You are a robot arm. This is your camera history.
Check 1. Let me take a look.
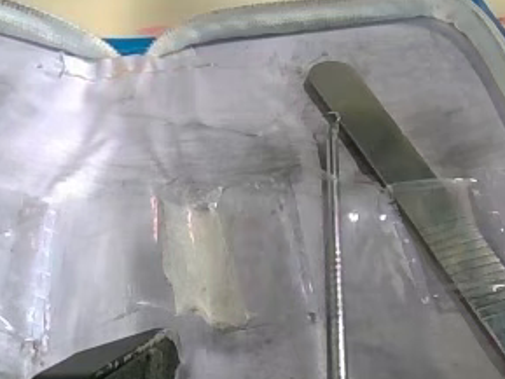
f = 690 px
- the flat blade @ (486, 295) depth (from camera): 4 inches
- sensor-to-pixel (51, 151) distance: 5 inches
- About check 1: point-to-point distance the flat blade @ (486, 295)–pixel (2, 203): 3 inches
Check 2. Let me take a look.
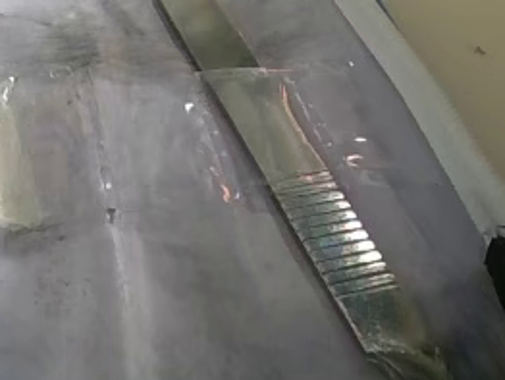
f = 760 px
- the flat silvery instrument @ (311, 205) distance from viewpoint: 4 inches
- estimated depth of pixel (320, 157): 5 inches
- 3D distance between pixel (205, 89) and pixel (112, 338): 2 inches
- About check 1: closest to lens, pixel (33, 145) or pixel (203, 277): pixel (203, 277)
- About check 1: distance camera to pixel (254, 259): 4 inches
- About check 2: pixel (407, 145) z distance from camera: 5 inches
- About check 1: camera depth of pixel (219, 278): 4 inches
